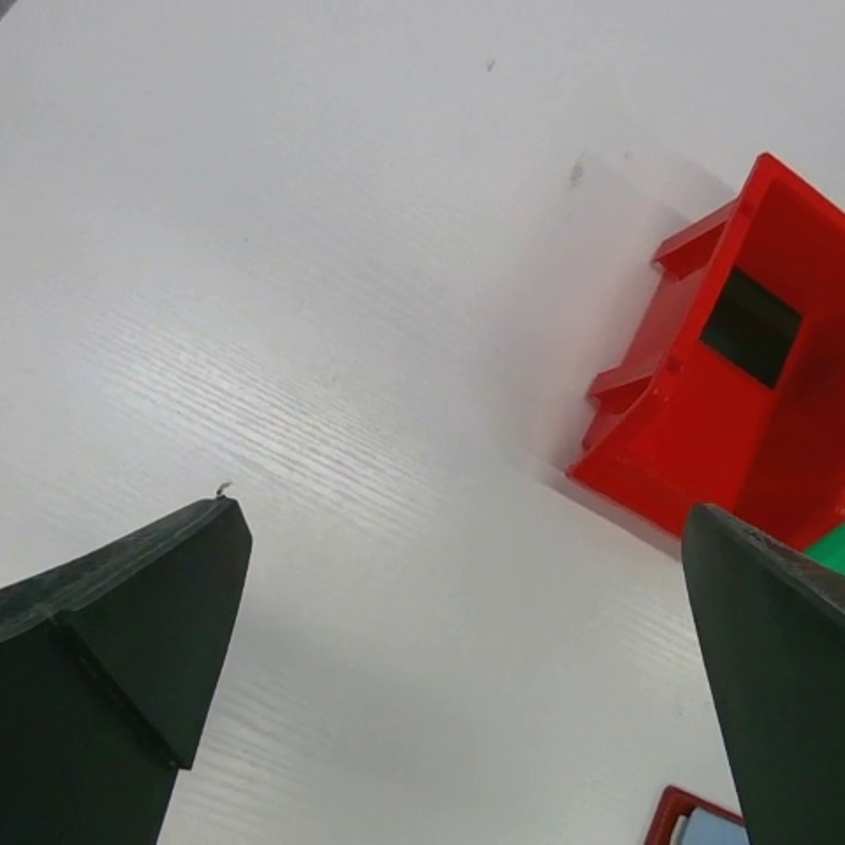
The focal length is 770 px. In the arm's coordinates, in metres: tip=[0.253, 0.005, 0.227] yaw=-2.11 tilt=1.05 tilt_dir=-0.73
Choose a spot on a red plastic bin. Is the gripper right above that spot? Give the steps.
Red plastic bin: at (742, 400)
Spot straight below the gripper: (331, 523)
Error right in the image: about 0.231 m
Error up in the image: about 0.073 m
Image right, in the arm's axes = (cos(yaw), sin(yaw)) = (cos(-2.11), sin(-2.11)) = (-0.513, -0.858)
Image up, in the arm's axes = (-sin(yaw), cos(yaw)) = (0.858, -0.513)
Move = error right * image right + error up * image up = 0.231 * (-0.513, -0.858) + 0.073 * (0.858, -0.513) = (-0.056, -0.236) m
Goal = tip + move = (0.253, 0.005) + (-0.056, -0.236) = (0.197, -0.231) m
Length of the move = sqrt((-0.056)^2 + (-0.236)^2) = 0.243 m
Lined up (within 0.02 m)? 0.243 >= 0.02, so no
